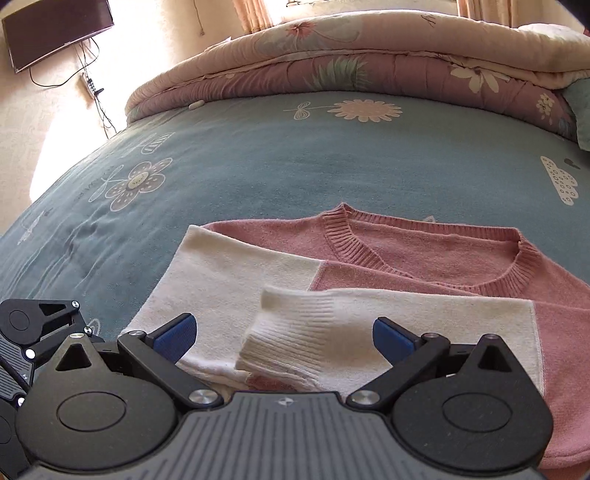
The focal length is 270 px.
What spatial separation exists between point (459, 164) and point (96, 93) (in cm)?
188.3

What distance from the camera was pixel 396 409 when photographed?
0.164 ft

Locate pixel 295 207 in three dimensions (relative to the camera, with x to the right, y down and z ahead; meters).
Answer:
(0.012, -0.053, 0.312)

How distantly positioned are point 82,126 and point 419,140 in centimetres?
177.2

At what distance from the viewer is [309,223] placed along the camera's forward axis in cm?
28.0

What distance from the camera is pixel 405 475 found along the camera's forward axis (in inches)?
1.28

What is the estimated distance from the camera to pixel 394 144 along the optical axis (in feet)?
1.22

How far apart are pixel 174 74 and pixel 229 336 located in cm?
103.6

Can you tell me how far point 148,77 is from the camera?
1479 millimetres

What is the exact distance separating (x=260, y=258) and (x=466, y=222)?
21.4 centimetres

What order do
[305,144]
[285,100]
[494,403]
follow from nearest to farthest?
1. [494,403]
2. [305,144]
3. [285,100]

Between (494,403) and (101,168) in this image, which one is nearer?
(494,403)

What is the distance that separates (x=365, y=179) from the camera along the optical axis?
12.64 inches

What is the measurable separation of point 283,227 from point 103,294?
0.763 ft

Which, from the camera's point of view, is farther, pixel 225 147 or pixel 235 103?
pixel 235 103

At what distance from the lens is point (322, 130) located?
440mm

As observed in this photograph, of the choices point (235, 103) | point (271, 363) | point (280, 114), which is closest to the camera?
point (271, 363)

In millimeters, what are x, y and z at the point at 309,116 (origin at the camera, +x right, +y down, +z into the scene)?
(50, -277, 504)

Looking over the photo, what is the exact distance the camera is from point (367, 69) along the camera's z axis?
1.732ft

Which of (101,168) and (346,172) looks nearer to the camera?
(346,172)

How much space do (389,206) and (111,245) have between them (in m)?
0.38

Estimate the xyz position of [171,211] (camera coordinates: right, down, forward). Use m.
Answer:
(-0.161, -0.060, 0.363)

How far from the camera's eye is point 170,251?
0.31 meters
